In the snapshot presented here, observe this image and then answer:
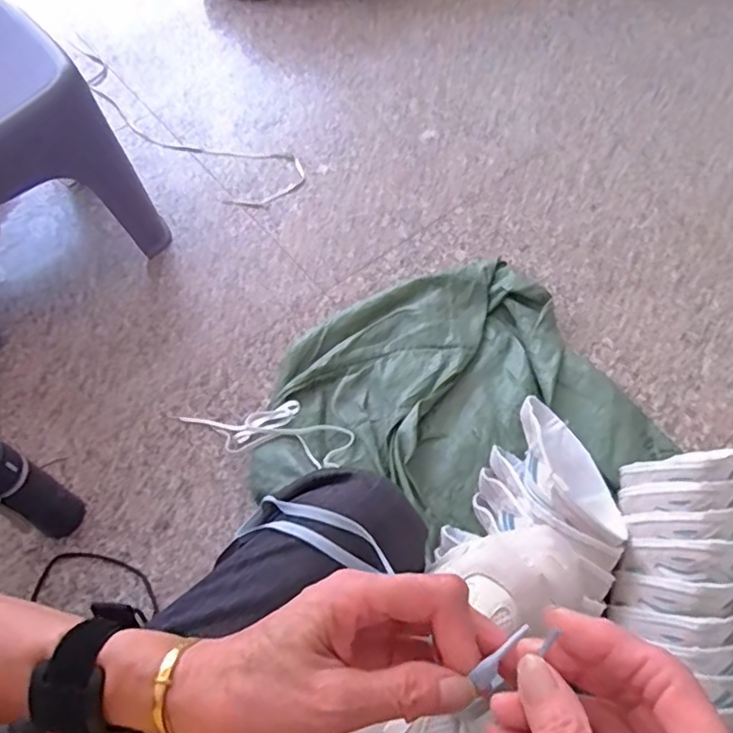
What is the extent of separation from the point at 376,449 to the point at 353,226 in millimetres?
450

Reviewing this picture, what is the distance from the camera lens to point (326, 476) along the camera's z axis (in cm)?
48.0

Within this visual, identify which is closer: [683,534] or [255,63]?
[683,534]

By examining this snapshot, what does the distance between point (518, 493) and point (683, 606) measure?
0.219 meters

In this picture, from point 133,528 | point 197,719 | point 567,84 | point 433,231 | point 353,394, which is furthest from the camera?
point 567,84

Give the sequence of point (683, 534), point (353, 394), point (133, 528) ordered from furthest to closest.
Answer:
point (353, 394) → point (133, 528) → point (683, 534)

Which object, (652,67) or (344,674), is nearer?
(344,674)

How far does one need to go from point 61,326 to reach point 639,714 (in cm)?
100.9

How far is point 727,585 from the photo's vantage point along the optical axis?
0.721 m

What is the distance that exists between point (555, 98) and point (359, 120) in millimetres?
418

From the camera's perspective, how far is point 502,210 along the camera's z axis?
3.877 ft

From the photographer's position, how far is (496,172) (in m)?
1.226

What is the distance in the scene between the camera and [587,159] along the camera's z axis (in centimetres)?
125.0

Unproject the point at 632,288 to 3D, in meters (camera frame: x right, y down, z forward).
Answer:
(0.462, -0.135, 1.097)

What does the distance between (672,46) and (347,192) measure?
841 mm

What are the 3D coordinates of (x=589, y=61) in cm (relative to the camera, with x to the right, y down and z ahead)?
(49.0, -67.0, 140.8)

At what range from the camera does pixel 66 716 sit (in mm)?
266

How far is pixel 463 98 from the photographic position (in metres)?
1.340

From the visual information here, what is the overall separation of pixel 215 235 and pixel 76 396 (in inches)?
14.90

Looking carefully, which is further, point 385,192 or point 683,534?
point 385,192

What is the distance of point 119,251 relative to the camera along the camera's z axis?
43.53 inches

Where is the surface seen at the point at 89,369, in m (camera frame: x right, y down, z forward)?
(-0.449, 0.005, 0.991)

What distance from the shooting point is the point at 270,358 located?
100.4 centimetres
